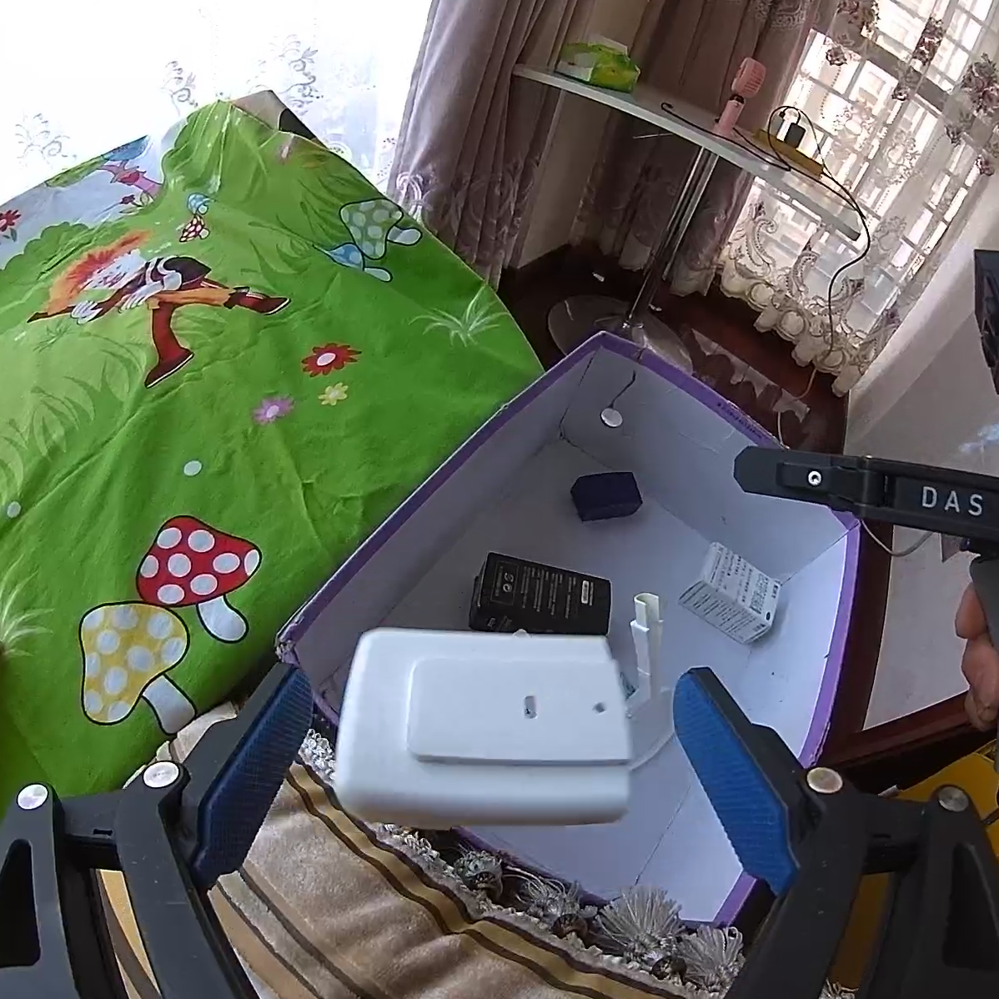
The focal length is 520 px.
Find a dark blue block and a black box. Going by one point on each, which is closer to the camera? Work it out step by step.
Dark blue block: at (606, 494), depth ≈ 38.8 cm
Black box: at (541, 596), depth ≈ 31.0 cm
Comparison: 31.0 < 38.8
Closer: black box
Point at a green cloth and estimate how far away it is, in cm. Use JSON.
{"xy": [164, 418], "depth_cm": 24.7}
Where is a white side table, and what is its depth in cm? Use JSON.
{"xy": [681, 119], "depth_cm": 64.5}
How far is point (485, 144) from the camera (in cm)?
78.7
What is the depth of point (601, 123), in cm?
108.1
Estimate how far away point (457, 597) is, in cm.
34.1
